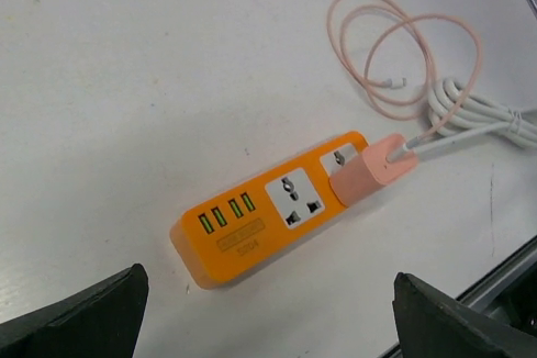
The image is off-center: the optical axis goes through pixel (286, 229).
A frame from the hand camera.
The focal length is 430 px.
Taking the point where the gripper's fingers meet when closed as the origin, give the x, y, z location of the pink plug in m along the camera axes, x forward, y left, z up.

(0.118, -0.058, 0.053)

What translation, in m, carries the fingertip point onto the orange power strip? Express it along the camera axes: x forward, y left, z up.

(0.114, 0.030, 0.014)

